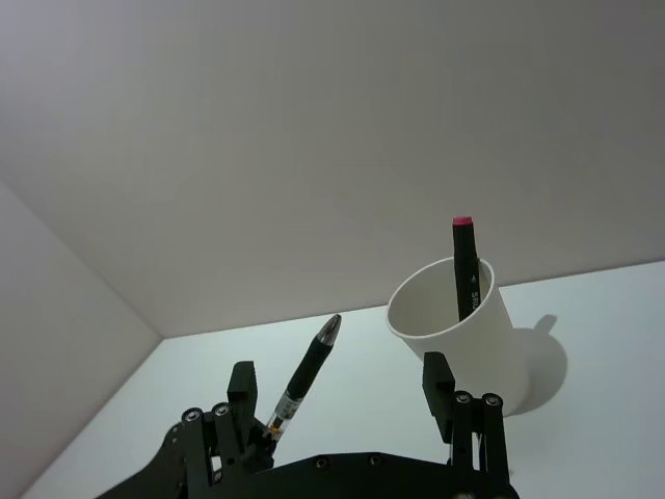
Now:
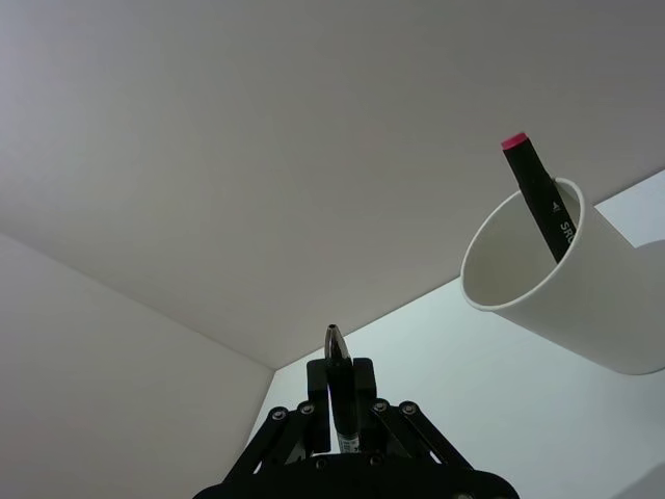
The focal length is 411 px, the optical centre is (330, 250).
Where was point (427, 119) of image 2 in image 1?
[400, 173]
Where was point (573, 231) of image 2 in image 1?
[478, 300]
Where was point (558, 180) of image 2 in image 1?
[481, 260]
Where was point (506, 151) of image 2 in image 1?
[455, 226]
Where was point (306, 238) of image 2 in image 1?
[254, 227]
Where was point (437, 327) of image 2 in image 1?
[339, 344]
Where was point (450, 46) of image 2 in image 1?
[440, 128]
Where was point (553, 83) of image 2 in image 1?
[499, 188]
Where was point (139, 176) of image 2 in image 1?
[118, 108]
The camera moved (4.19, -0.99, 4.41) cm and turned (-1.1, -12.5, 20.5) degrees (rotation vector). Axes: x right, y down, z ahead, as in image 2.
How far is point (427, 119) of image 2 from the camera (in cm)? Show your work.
In image 1: (400, 173)
Lens distortion: small
Corrected for the turn = (400, 173) rotated by (1.1, 12.5, -20.5) degrees = (460, 123)
Disparity in x = 460 - 427 = 33 px
Pixels from centre = 460 - 330 = 130 px
Depth = (focal length * move right - pixels from centre * move ahead) / disparity = (411 * 4.19 - 130 * 4.41) / 33 = (1722.09 - 573.3) / 33 = 1148.79 / 33 = 34.8 cm
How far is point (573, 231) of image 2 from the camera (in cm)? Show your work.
In image 1: (478, 300)
Lens distortion: small
Corrected for the turn = (478, 300) rotated by (1.1, 12.5, -20.5) degrees = (596, 219)
Disparity in x = 596 - 573 = 23 px
Pixels from centre = 596 - 330 = 266 px
Depth = (focal length * move right - pixels from centre * move ahead) / disparity = (411 * 4.19 - 266 * 4.41) / 23 = (1722.09 - 1173.06) / 23 = 549.03 / 23 = 23.9 cm
